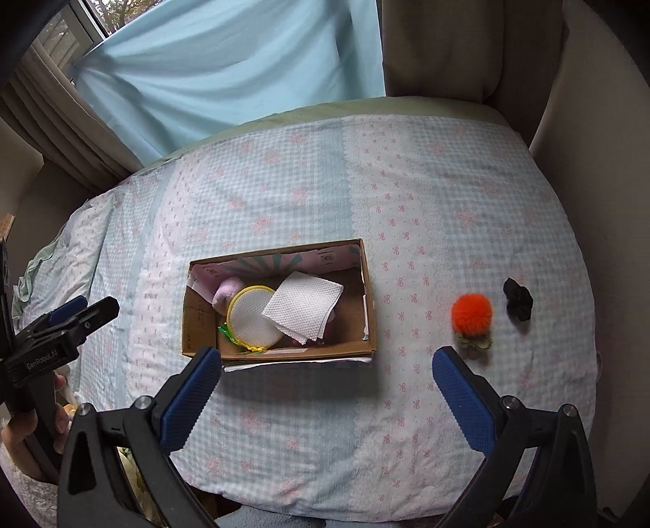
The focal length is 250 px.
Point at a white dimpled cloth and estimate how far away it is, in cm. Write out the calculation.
Pixel: (301, 307)
Edges: (287, 335), (313, 276)
Size in pixels = sqrt((313 - 287)**2 + (335 - 276)**2) = 64 px
True size ~ 10.5 cm
Depth = focal length * true size / size in pixels = 250 * 10.5 / 64 = 41.0 cm
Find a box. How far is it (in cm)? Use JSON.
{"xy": [339, 261], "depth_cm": 42.4}
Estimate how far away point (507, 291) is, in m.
0.36
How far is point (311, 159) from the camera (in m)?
0.57
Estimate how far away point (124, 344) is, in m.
0.52
